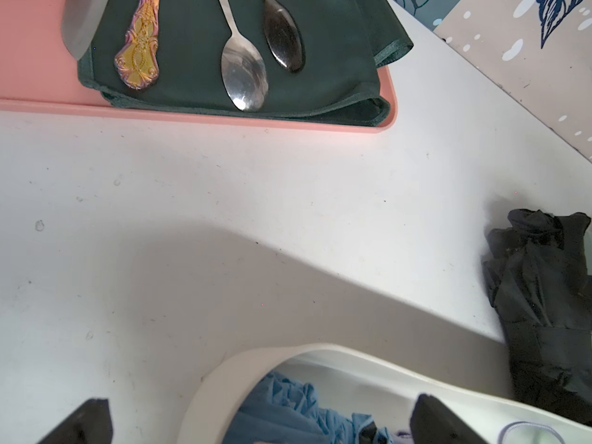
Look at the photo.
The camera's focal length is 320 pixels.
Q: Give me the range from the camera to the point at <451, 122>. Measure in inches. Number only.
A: 15.0
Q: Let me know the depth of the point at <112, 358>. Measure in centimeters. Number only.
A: 15.5
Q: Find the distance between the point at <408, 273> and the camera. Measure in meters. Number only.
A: 0.285
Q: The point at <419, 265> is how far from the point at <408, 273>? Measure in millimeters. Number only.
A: 16
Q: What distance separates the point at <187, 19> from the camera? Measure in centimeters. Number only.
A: 22.1
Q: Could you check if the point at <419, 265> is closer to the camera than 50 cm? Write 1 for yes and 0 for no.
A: 1
